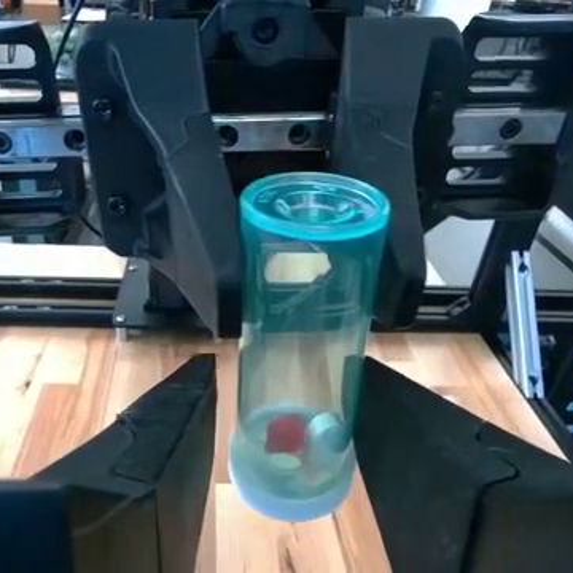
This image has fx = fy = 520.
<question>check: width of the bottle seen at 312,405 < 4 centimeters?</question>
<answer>Yes</answer>
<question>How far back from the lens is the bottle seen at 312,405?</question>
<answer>Around 9.4 centimeters</answer>
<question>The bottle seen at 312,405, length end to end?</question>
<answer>Around 6.7 centimeters</answer>
